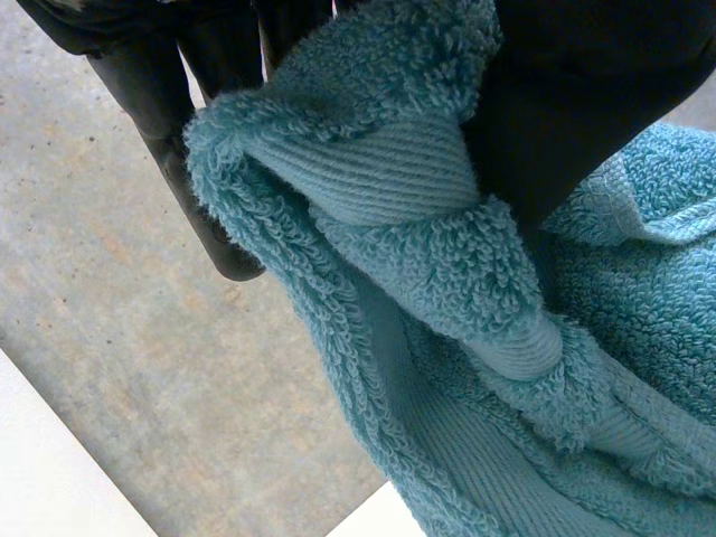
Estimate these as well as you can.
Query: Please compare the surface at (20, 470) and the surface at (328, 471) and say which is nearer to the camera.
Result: The surface at (20, 470).
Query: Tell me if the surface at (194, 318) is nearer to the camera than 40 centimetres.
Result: No.
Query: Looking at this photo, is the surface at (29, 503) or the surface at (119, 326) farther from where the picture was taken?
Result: The surface at (119, 326).
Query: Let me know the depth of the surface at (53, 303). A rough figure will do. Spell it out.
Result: Sixty-eight centimetres.
